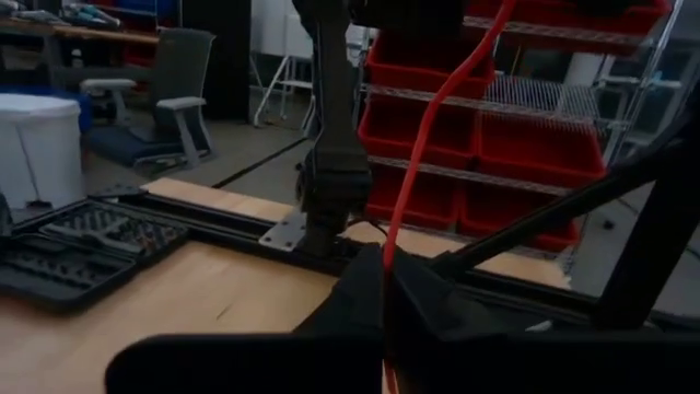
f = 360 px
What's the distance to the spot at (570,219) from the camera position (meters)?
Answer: 0.378 meters
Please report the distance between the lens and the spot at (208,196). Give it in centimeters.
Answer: 64.3 centimeters
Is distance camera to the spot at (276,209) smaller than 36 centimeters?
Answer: No
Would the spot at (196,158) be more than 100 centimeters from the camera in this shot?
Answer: Yes
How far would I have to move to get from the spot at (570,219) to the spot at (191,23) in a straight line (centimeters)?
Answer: 424.1 centimeters
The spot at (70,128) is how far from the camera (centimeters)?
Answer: 196.3 centimeters
